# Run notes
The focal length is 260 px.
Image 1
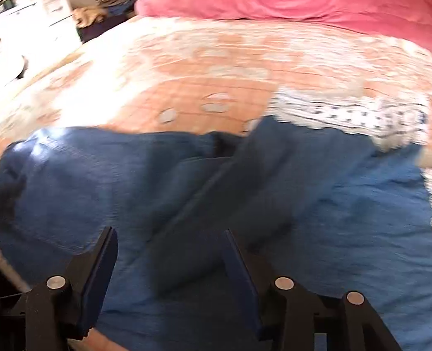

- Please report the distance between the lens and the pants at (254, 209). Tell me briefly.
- Around 18 centimetres.
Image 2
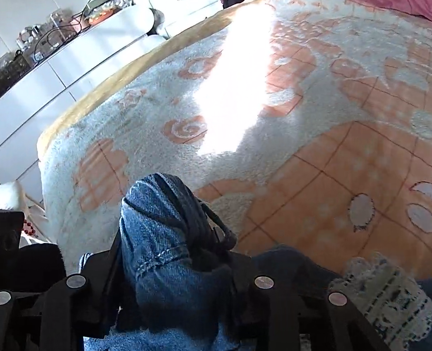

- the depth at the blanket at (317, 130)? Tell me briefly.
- Looks like 26 centimetres.
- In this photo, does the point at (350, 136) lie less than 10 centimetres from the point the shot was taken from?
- no
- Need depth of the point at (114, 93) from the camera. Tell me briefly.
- Close to 51 centimetres.
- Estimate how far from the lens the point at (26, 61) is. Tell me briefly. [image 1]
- Maybe 109 centimetres.
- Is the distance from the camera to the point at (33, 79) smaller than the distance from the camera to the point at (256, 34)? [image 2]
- no
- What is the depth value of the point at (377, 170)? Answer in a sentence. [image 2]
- The camera is 21 centimetres from the point at (377, 170).
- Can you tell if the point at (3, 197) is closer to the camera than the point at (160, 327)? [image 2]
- no
